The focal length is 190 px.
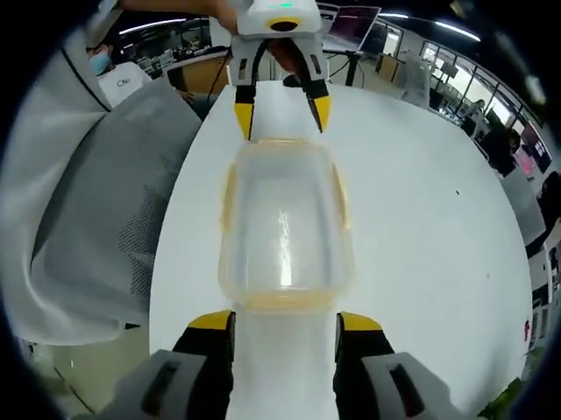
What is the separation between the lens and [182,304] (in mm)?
184

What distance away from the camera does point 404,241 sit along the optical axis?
226 mm

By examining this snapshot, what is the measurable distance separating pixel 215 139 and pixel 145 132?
14.3 cm

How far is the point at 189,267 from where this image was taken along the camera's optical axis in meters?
0.207

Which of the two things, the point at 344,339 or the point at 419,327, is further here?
the point at 419,327

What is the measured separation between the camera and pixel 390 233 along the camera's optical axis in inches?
9.14

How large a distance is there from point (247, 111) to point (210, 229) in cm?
15.6

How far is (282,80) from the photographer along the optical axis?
19.76 inches

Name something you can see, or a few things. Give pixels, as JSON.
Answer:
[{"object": "grey mesh office chair", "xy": [114, 219]}]

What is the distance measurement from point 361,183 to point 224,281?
0.247 meters

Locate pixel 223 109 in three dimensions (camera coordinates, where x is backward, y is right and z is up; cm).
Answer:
(-39.3, -14.7, 28.9)

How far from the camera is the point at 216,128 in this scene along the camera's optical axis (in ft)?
1.145

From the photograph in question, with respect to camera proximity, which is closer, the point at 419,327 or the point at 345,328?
the point at 345,328

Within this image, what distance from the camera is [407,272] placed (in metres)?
0.204

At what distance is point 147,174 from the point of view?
0.247m

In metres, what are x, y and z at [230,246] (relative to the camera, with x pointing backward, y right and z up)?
(-0.222, -0.064, -0.030)

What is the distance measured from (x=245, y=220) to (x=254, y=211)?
0.017 metres

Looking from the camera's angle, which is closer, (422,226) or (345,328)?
(345,328)
